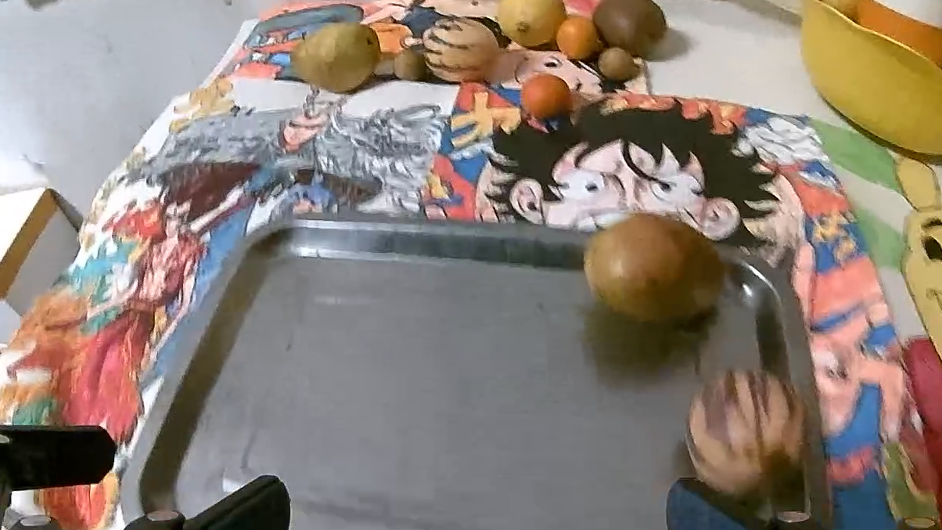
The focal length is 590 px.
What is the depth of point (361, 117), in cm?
39.7
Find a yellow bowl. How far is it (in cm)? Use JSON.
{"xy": [886, 87], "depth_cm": 30.1}
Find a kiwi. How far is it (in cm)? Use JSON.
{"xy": [629, 19], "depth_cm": 40.0}
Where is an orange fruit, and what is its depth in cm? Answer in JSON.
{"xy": [547, 97], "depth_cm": 36.9}
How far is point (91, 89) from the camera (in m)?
0.65
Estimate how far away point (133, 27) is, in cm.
55.6
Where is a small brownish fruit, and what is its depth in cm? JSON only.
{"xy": [651, 267], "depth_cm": 24.6}
